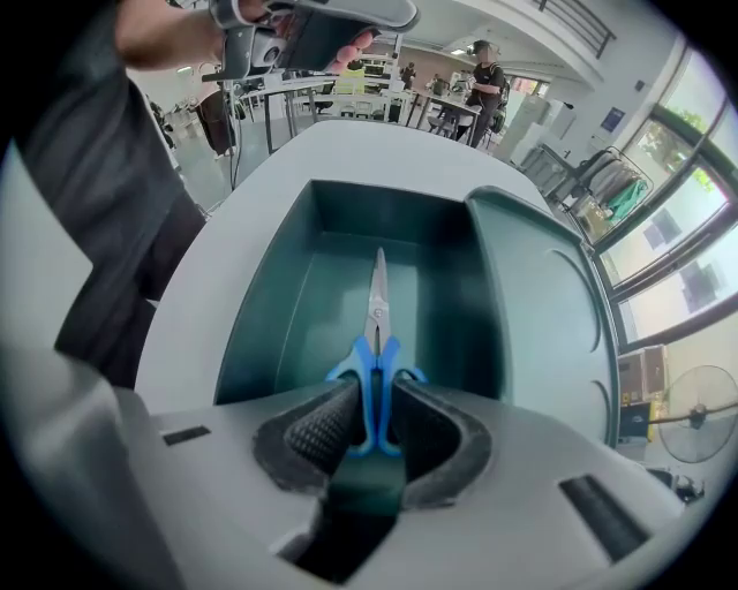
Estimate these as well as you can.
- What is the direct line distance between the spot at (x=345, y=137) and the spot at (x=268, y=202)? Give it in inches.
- roughly 9.4 inches
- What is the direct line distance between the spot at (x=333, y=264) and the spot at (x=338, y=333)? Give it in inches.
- roughly 2.6 inches
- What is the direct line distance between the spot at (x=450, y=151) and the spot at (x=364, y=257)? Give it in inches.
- roughly 14.3 inches
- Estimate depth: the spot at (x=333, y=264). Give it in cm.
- The spot at (x=333, y=264) sits about 16.5 centimeters away.
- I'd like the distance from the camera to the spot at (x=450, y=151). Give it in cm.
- Somewhere near 31.1 centimeters.
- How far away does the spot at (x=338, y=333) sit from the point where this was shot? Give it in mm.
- Maybe 142 millimeters.
